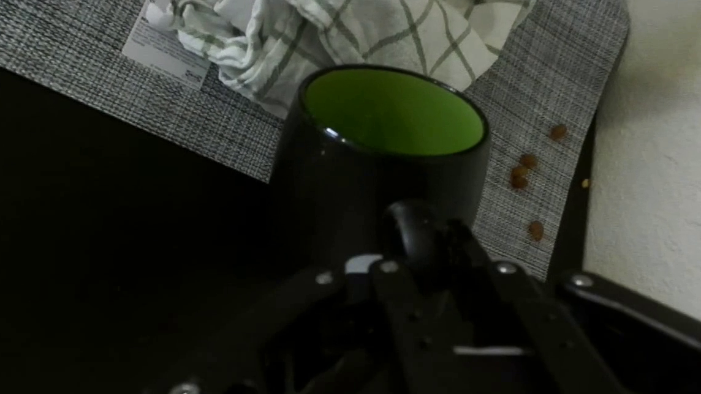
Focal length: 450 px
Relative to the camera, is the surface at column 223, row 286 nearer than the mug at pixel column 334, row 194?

No

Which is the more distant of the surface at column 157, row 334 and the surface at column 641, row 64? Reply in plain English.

Farther: the surface at column 641, row 64

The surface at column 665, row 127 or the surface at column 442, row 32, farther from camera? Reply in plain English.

The surface at column 665, row 127 is farther.

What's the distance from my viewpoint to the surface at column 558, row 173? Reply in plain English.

It's about 412 mm away.

